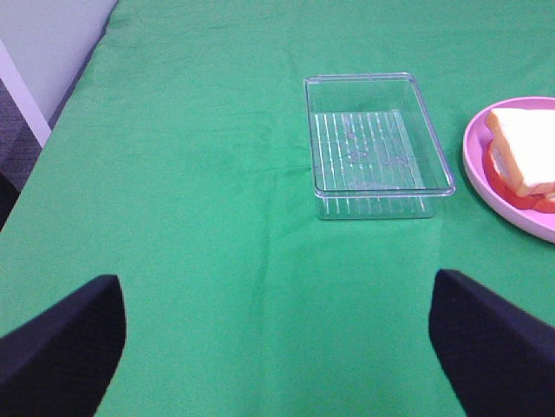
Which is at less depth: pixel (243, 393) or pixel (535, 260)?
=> pixel (243, 393)
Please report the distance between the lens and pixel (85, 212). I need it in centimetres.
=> 45.5
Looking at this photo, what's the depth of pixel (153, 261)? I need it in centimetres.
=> 41.4
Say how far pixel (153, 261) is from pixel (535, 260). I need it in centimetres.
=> 36.4
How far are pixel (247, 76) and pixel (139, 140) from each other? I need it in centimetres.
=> 18.2
